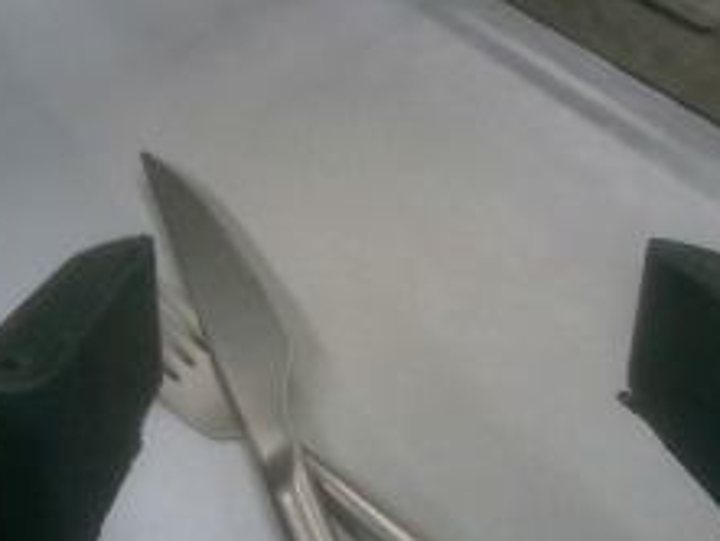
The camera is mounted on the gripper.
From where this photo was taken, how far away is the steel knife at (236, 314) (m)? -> approx. 0.197 meters
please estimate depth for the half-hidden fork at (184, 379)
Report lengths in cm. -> approx. 19.8 centimeters
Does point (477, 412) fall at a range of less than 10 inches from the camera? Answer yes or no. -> yes
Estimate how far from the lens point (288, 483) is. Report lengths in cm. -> approx. 17.5 centimeters
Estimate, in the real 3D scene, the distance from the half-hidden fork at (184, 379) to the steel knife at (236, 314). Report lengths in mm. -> approx. 23 millimeters
